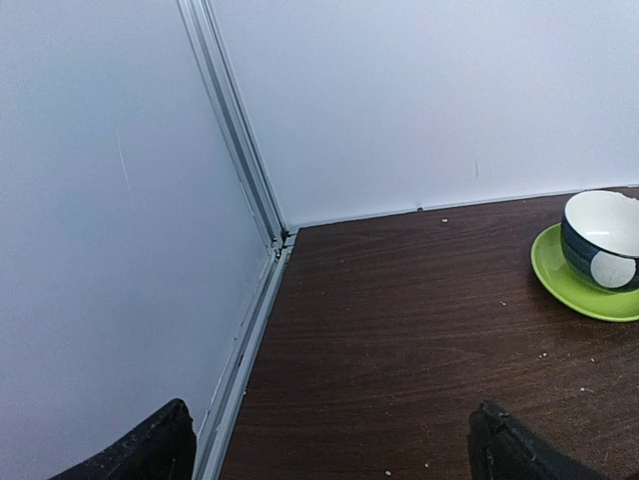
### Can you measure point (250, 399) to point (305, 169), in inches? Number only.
12.1

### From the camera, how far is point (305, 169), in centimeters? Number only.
45.4

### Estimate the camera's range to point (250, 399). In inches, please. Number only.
10.3

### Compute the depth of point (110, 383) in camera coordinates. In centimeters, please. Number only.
18.0

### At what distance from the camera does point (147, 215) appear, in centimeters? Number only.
25.0

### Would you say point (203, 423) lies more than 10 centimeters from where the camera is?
yes

